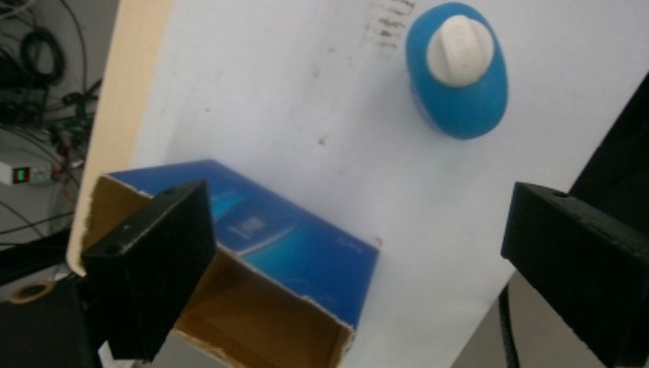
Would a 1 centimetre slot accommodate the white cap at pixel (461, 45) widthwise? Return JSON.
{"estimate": false}

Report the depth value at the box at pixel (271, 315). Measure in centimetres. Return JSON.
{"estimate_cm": 35.4}

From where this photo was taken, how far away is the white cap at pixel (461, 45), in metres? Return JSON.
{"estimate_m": 0.163}

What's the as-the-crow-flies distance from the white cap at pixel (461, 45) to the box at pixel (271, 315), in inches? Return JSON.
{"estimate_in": 12.2}

